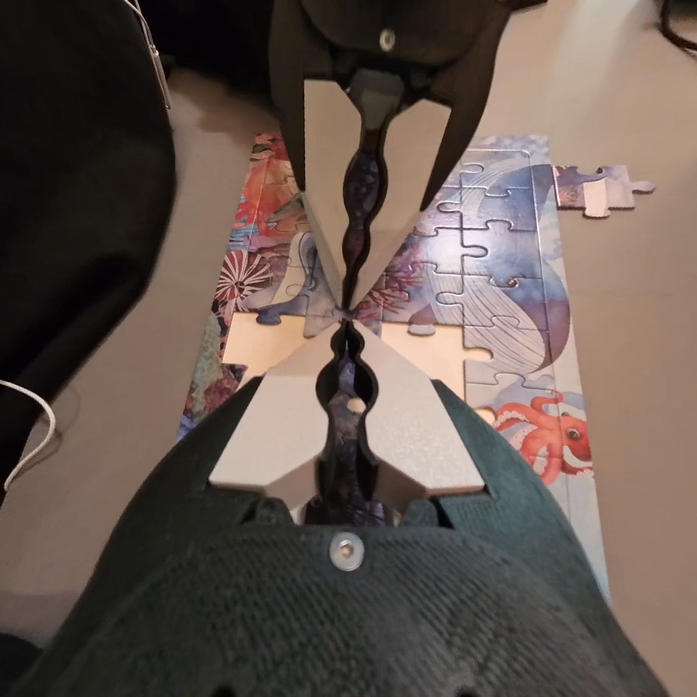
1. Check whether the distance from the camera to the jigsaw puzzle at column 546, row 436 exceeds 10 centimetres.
yes
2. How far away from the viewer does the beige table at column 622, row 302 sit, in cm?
I'd estimate 16.9 centimetres.
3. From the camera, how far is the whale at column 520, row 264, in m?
About 0.181 metres from the camera.
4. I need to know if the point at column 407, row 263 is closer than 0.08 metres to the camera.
no
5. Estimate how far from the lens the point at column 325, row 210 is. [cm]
14.4 centimetres, roughly.
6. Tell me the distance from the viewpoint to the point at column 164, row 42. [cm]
Estimated at 26.2 centimetres.
